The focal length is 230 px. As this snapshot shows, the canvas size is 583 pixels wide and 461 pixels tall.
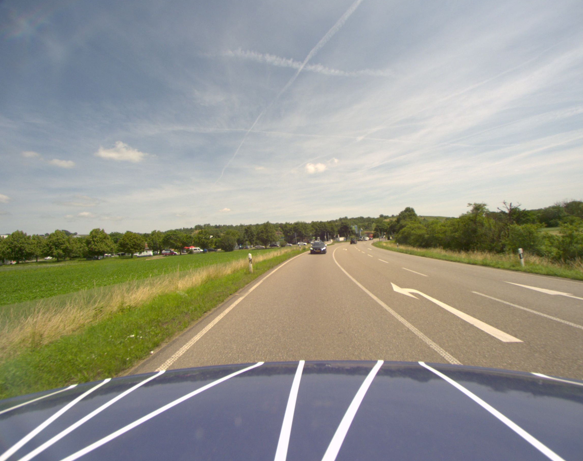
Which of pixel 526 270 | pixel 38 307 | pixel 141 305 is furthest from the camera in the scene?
pixel 38 307

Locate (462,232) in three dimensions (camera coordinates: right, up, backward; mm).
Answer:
(20425, -228, -26716)

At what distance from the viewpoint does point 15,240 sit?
84.0 meters

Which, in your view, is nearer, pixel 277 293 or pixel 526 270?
pixel 277 293

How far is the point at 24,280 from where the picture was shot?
2815 centimetres

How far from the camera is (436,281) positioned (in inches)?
335

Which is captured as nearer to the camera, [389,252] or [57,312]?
[57,312]

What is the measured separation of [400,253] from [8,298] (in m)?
31.4

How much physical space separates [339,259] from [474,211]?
61.2 feet

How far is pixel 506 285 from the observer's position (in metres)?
7.20

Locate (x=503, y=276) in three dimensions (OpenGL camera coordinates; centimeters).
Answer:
(882, -190, -908)

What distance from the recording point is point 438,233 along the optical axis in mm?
31294

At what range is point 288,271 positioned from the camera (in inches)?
505

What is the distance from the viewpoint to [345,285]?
27.3 ft

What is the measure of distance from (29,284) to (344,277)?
105 ft

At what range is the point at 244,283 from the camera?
9.13 metres

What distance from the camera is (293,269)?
13860 mm

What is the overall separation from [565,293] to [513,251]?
48.1 feet

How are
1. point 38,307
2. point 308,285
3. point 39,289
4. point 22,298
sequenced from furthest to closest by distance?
1. point 39,289
2. point 22,298
3. point 38,307
4. point 308,285

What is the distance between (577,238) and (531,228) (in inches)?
98.5

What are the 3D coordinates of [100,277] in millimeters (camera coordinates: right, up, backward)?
(-20530, -5170, -25939)

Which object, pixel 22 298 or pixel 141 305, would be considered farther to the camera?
pixel 22 298

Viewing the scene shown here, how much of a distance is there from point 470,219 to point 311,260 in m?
19.9
